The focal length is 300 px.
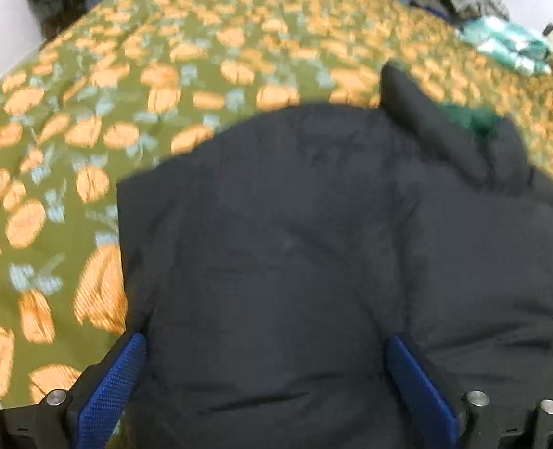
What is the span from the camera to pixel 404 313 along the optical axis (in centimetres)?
12.0

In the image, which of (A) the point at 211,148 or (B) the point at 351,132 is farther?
(B) the point at 351,132

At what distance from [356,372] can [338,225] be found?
7.3 cm

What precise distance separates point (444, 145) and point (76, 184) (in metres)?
0.28

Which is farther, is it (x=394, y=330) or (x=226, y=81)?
(x=226, y=81)

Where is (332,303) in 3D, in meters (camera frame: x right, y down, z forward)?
(0.023, 0.032, 0.116)

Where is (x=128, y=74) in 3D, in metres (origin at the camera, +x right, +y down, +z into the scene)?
(-0.154, -0.165, 0.259)

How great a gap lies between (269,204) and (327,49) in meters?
0.35

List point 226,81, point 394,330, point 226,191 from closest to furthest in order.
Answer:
point 394,330, point 226,191, point 226,81

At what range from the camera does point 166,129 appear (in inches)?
8.59

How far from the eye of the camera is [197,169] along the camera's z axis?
6.40 inches

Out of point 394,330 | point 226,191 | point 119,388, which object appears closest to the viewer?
point 119,388

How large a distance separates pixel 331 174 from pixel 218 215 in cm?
7.5

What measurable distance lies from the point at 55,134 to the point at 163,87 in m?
0.11

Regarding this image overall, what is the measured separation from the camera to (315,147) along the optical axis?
19.1 cm

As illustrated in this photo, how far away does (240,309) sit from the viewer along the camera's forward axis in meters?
0.11

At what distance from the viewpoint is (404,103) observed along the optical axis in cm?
21.7

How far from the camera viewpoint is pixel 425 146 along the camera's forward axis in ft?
0.70

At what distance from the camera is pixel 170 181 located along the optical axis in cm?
15.7

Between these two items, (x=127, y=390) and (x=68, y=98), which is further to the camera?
(x=68, y=98)

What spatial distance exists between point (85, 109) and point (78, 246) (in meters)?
0.15

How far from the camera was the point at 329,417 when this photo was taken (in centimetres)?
8.5

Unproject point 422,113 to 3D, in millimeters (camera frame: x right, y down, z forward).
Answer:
(120, -93, 212)
